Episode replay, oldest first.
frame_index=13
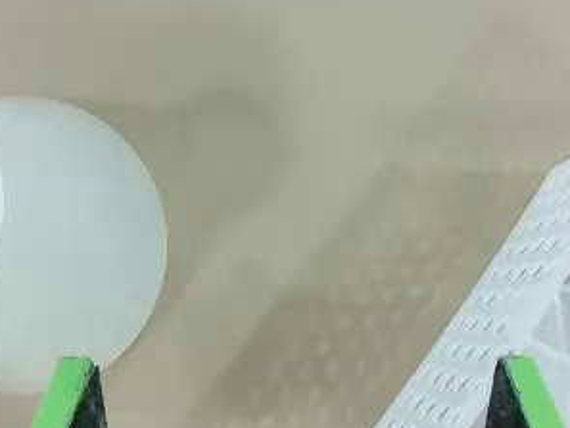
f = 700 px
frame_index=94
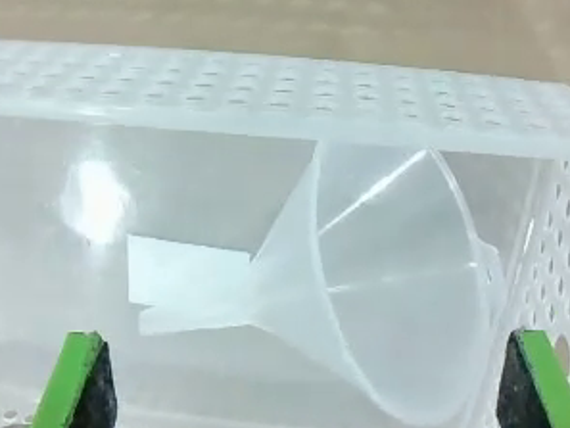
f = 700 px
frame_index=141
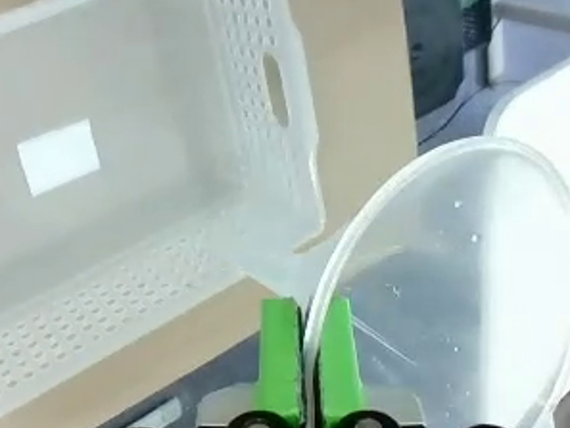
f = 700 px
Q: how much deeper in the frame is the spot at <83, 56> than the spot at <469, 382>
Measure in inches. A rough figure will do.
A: 9
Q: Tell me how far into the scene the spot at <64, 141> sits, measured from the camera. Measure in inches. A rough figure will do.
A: 17
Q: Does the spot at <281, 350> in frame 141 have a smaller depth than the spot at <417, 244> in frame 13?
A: yes
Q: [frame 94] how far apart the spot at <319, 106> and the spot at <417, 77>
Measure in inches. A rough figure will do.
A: 2
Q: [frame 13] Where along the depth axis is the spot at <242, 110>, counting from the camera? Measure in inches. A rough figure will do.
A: 10
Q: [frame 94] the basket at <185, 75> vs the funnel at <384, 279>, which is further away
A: funnel
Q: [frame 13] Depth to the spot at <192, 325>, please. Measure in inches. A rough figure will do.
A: 10
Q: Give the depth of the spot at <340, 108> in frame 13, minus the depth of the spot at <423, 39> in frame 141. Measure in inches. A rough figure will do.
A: -38
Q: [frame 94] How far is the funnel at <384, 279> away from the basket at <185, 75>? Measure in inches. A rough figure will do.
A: 5
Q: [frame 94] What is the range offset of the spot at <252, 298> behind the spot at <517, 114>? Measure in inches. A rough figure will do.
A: 4
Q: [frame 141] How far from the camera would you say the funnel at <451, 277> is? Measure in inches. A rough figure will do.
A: 7
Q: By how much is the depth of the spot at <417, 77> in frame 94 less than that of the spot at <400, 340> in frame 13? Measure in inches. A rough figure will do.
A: 2
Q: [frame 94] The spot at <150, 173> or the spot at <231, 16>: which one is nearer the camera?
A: spot at <231, 16>
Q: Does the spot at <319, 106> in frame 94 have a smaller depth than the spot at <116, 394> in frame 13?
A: yes
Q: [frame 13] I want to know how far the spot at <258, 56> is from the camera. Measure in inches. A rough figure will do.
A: 11
